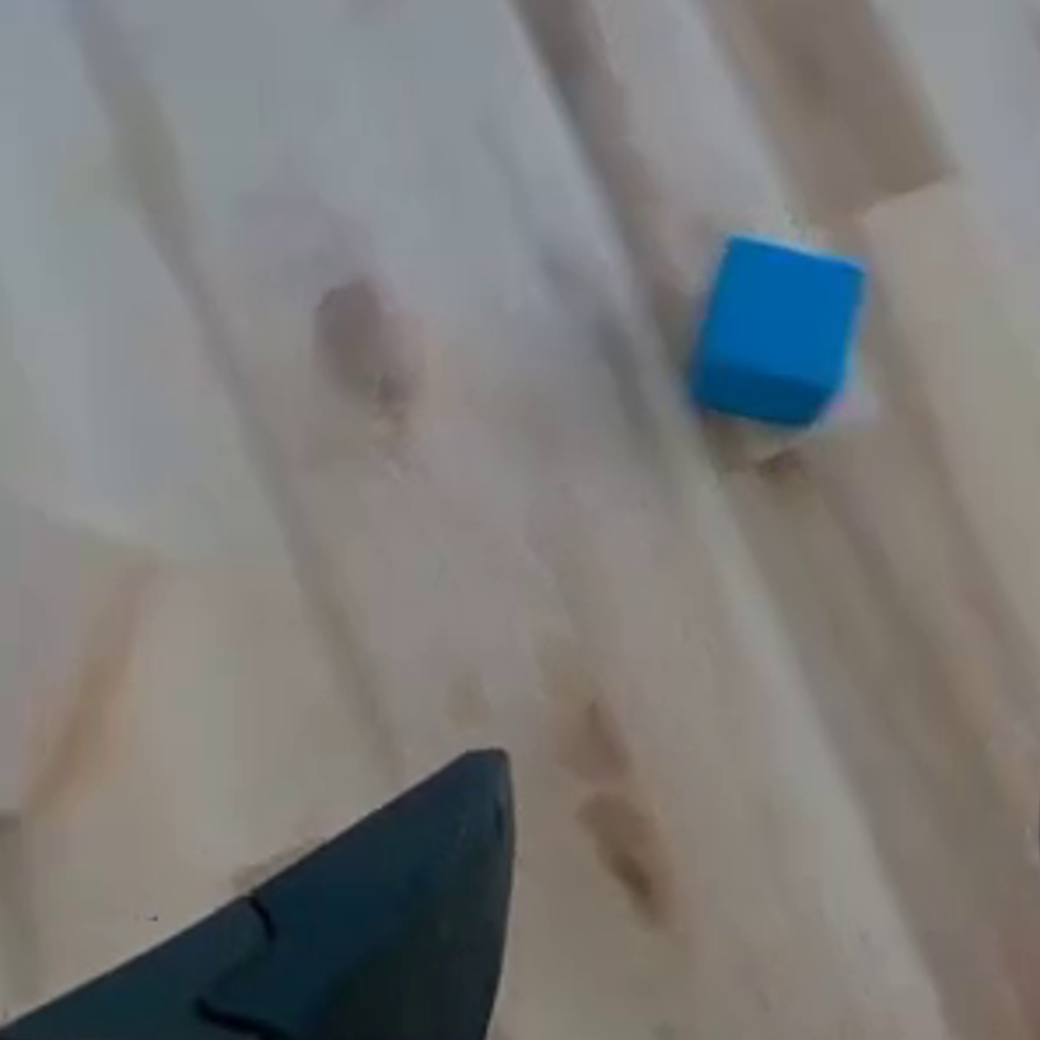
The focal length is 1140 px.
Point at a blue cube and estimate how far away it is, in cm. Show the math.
Location: (775, 330)
Opposite edges: (758, 418), (797, 250)
Span in the image = √((797 - 758)² + (418 - 250)²) = 172 px
True span ≈ 3.7 cm
Depth = focal length · true span / span in the image = 1140 · 3.7 / 172 = 24.5 cm
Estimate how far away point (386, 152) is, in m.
0.27
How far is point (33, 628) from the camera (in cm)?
23.1
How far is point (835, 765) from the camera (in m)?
0.26
